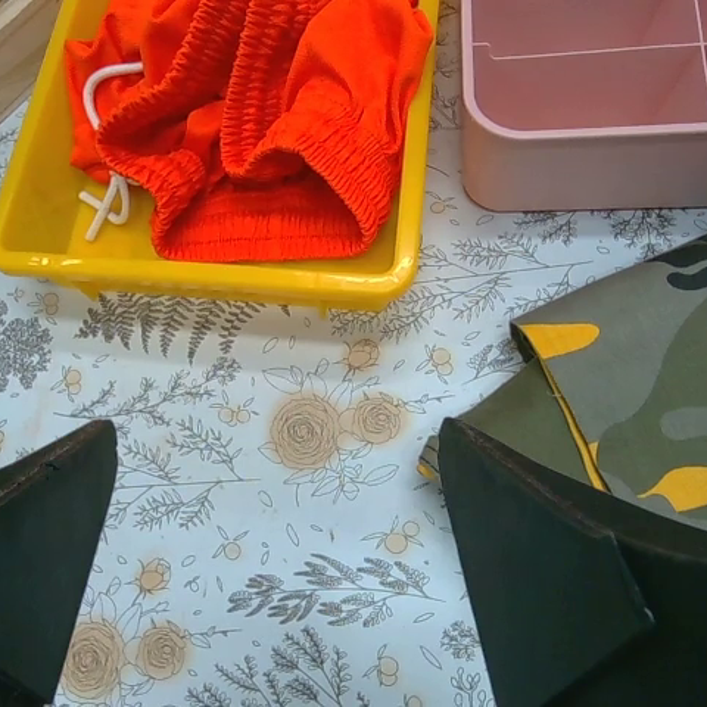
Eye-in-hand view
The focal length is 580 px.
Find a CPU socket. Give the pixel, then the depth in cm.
This photo doesn't show any CPU socket.
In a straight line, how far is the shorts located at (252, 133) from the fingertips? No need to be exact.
About 25 cm.
